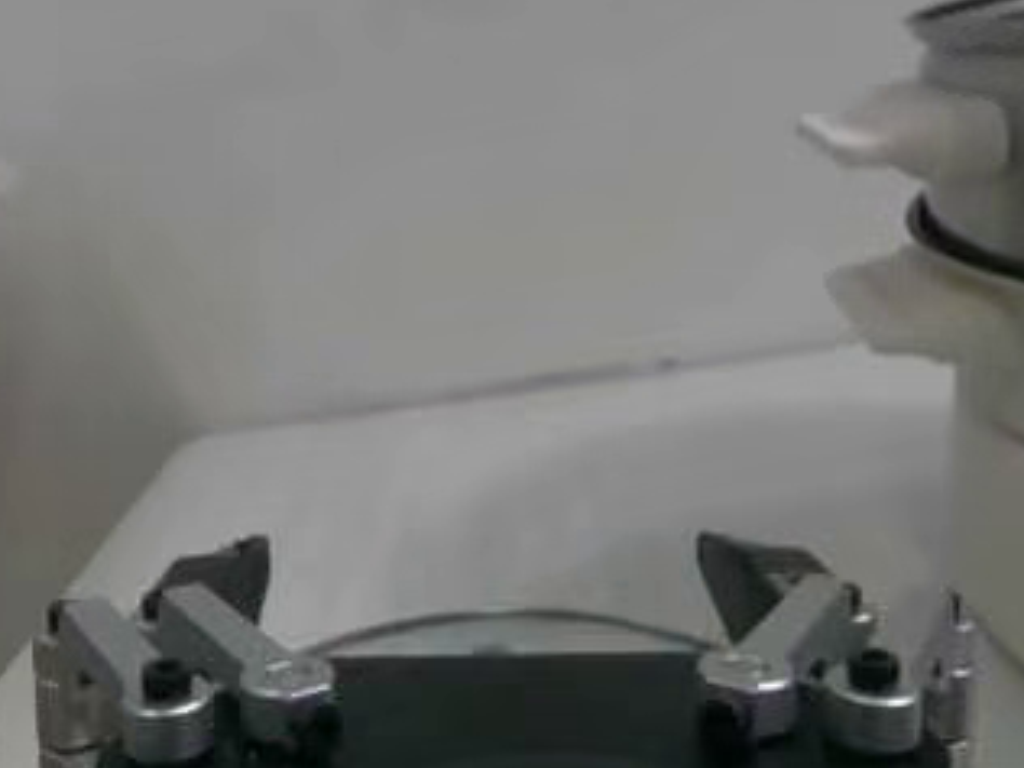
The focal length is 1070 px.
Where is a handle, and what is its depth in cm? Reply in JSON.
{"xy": [928, 131], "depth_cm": 30.8}
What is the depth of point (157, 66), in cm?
68.8
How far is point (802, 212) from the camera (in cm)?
68.2
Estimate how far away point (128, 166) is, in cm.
70.6
